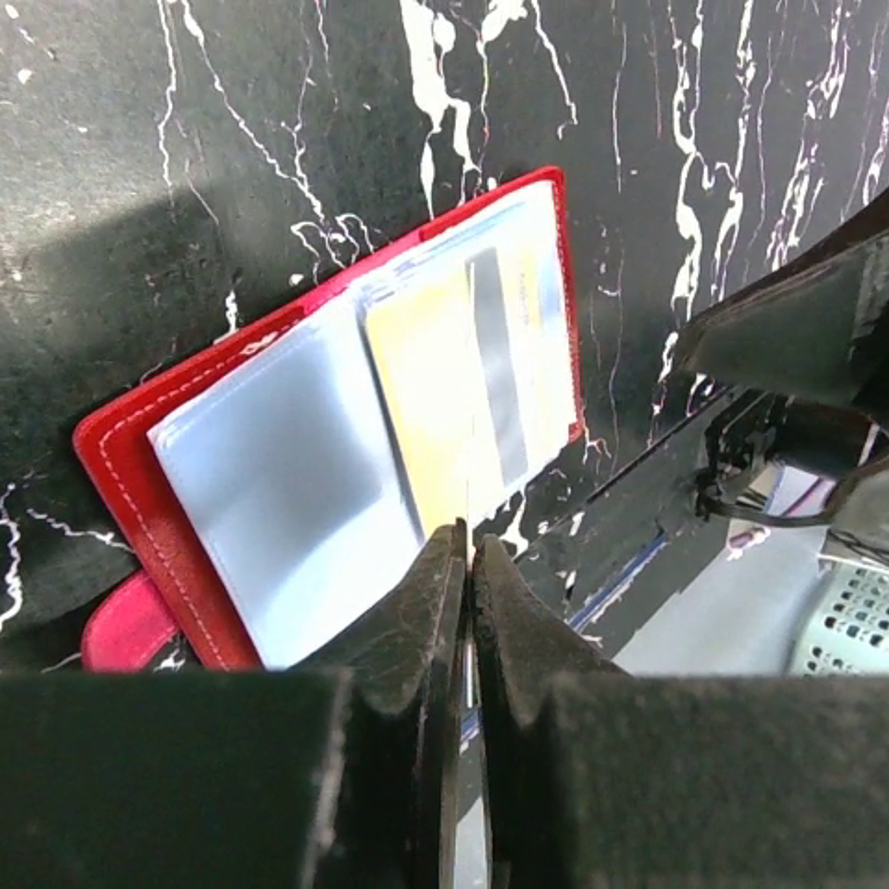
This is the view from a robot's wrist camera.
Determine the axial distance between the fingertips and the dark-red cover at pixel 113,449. 0.010 m ahead.
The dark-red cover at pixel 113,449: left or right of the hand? Left for the dark-red cover at pixel 113,449.
